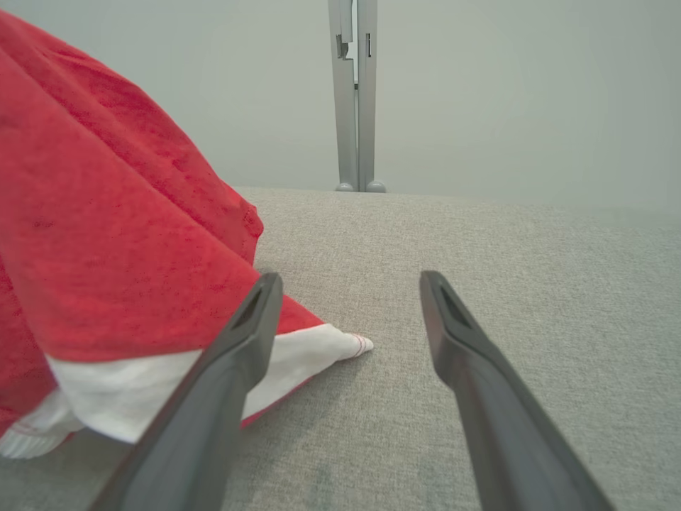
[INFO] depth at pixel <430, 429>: 15.7 cm
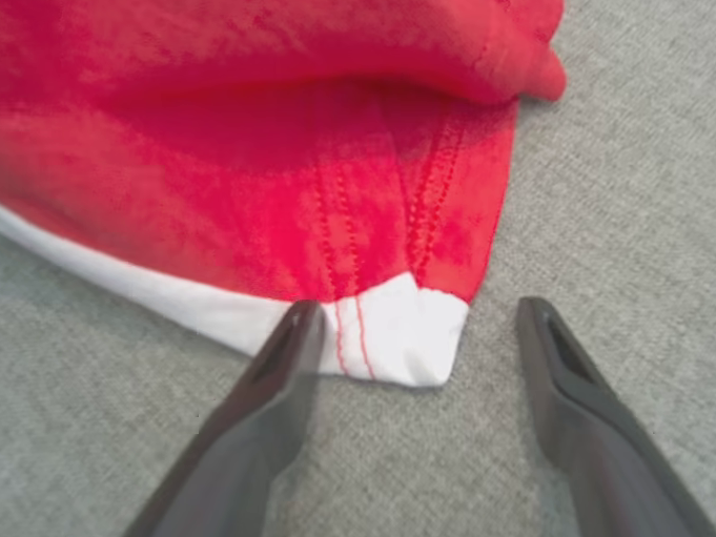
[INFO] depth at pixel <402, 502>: 7.9 cm
